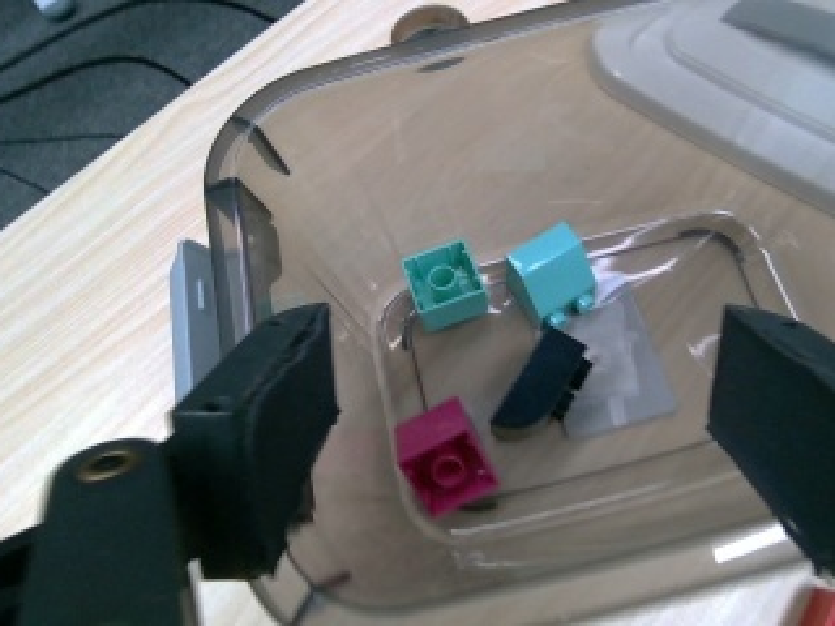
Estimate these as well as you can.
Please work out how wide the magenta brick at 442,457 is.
~3.2 cm.
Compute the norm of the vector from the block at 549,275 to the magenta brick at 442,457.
~9.1 cm.
